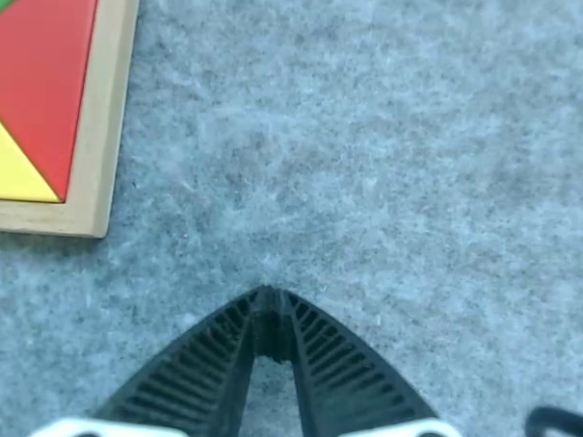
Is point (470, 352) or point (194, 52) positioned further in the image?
point (194, 52)

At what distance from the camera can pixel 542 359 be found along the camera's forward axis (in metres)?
0.122

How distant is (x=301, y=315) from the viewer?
0.372 feet

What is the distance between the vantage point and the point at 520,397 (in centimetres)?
12.2

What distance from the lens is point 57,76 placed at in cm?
13.9

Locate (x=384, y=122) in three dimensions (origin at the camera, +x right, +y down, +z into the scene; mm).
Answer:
(29, -30, 135)

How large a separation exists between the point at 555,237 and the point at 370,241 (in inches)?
2.11

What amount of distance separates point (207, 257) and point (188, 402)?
0.057 meters

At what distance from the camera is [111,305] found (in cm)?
13.6

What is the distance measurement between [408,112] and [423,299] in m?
0.058

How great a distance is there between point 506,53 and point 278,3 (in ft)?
0.246

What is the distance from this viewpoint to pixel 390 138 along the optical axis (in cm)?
13.4

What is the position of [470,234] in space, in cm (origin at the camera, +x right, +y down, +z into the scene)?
(5.3, 0.5, 12.8)

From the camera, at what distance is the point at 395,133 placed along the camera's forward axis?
134 millimetres

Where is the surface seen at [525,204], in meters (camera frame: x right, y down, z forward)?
(0.070, -0.004, 0.128)

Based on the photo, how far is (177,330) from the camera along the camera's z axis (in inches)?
5.21

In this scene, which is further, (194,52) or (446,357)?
(194,52)

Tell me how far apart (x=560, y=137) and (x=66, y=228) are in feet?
0.494

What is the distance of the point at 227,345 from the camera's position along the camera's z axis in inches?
3.94

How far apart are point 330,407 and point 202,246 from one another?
0.227 ft
